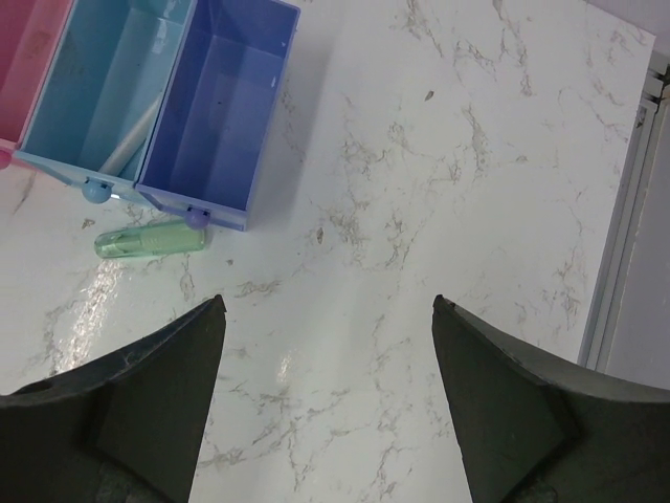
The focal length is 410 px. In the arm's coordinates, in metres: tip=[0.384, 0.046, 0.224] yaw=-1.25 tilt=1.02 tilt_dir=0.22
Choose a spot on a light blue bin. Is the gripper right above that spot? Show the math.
Light blue bin: at (115, 60)
Going straight down, the gripper lands at: (289, 310)
Error right in the picture ≈ -0.150 m
Error up in the picture ≈ 0.211 m
Picture right, in the arm's axes = (cos(yaw), sin(yaw)) = (cos(-1.25), sin(-1.25)) = (0.315, -0.949)
Picture up, in the arm's axes = (-sin(yaw), cos(yaw)) = (0.949, 0.315)
Move = error right * picture right + error up * picture up = -0.150 * (0.315, -0.949) + 0.211 * (0.949, 0.315) = (0.153, 0.209) m
New position = tip + move = (0.384, 0.046) + (0.153, 0.209) = (0.537, 0.255) m
Length of the move = sqrt(0.153^2 + 0.209^2) = 0.259 m
Lined up (within 0.02 m)? 0.259 >= 0.02, so no
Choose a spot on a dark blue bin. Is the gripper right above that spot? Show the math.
Dark blue bin: at (201, 167)
Going straight down, the gripper lands at: (289, 310)
Error right in the picture ≈ -0.077 m
Error up in the picture ≈ 0.121 m
Picture right, in the arm's axes = (cos(yaw), sin(yaw)) = (cos(-1.25), sin(-1.25)) = (0.315, -0.949)
Picture up, in the arm's axes = (-sin(yaw), cos(yaw)) = (0.949, 0.315)
Move = error right * picture right + error up * picture up = -0.077 * (0.315, -0.949) + 0.121 * (0.949, 0.315) = (0.091, 0.111) m
New position = tip + move = (0.384, 0.046) + (0.091, 0.111) = (0.475, 0.157) m
Length of the move = sqrt(0.091^2 + 0.111^2) = 0.144 m
Lined up (within 0.02 m)? 0.144 >= 0.02, so no
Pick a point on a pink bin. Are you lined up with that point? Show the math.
Pink bin: at (31, 23)
Going straight down, the gripper lands at: (289, 310)
Error right in the picture ≈ -0.216 m
Error up in the picture ≈ 0.236 m
Picture right, in the arm's axes = (cos(yaw), sin(yaw)) = (cos(-1.25), sin(-1.25)) = (0.315, -0.949)
Picture up, in the arm's axes = (-sin(yaw), cos(yaw)) = (0.949, 0.315)
Move = error right * picture right + error up * picture up = -0.216 * (0.315, -0.949) + 0.236 * (0.949, 0.315) = (0.156, 0.279) m
New position = tip + move = (0.384, 0.046) + (0.156, 0.279) = (0.540, 0.325) m
Length of the move = sqrt(0.156^2 + 0.279^2) = 0.320 m
Lined up (within 0.02 m)? 0.320 >= 0.02, so no
